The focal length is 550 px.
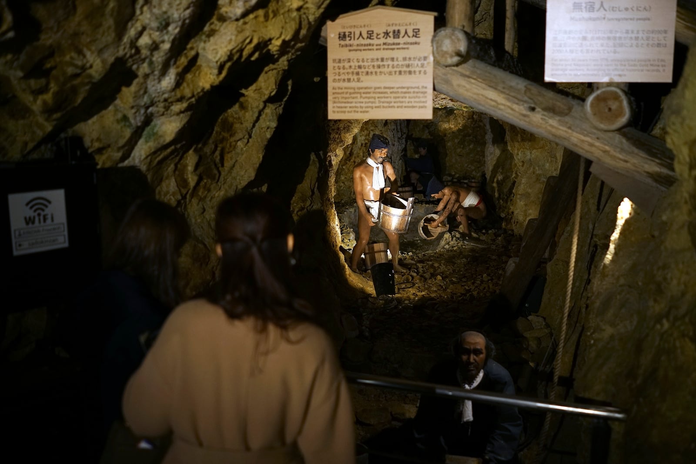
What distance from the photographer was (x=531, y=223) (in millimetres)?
7316

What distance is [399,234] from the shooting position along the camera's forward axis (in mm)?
10805

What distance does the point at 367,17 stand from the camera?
4023 millimetres

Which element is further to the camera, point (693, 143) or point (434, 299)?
point (434, 299)

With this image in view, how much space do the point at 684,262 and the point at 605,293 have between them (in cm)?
152

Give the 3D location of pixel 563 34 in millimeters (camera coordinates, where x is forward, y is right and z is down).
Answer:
(3684, 1436, -1316)

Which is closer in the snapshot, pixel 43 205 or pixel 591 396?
pixel 43 205

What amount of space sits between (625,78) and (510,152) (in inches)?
354

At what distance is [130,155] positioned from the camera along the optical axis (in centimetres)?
395

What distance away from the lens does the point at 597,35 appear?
11.9 ft

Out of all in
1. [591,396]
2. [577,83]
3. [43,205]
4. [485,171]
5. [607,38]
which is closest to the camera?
[43,205]

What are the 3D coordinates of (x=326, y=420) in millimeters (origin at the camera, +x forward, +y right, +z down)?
(1870, -71, 636)

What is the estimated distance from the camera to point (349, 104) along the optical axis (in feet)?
13.5

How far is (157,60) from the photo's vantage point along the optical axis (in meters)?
3.61

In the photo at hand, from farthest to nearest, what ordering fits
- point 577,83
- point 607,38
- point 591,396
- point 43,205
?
point 577,83, point 591,396, point 607,38, point 43,205

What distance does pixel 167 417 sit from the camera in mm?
1947

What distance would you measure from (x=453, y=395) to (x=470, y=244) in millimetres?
8822

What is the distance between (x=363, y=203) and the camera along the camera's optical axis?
929 cm

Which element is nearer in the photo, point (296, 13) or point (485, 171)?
point (296, 13)

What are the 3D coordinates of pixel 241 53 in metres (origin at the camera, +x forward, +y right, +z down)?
(4.08, -0.78, -1.32)

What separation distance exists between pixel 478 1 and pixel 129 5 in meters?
5.88

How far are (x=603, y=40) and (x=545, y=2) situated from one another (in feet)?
5.68

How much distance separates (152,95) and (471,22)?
2390 mm
